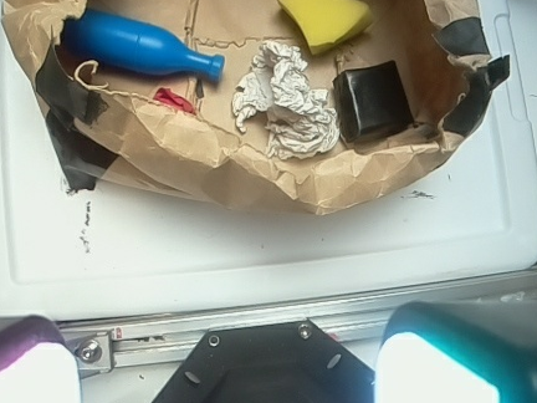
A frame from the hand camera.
would the black box be more than 2.2 cm across
Return JSON. Answer: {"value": true}
Find the depth of the black box. [centimeters] Return JSON. Answer: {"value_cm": 26.7}
